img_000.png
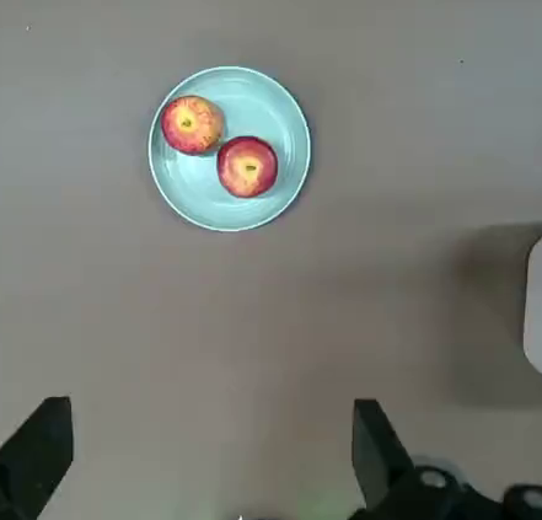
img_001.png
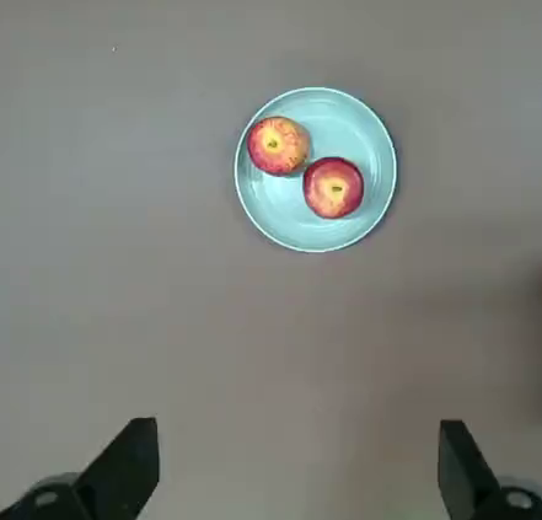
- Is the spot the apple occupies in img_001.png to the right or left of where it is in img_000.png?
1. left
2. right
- 2.
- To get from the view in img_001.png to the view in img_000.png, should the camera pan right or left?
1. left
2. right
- 2.
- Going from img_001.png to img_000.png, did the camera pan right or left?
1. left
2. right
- 2.
